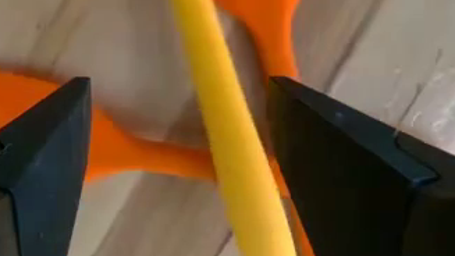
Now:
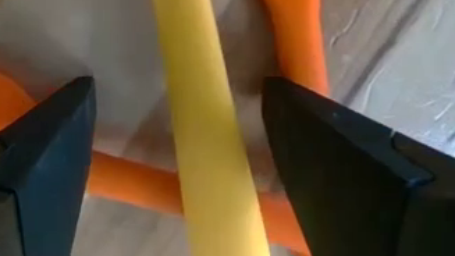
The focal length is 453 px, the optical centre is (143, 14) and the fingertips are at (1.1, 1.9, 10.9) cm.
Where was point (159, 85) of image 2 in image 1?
[187, 89]
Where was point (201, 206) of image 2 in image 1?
[228, 174]
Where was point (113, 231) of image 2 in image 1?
[161, 198]
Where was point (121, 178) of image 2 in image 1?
[164, 157]
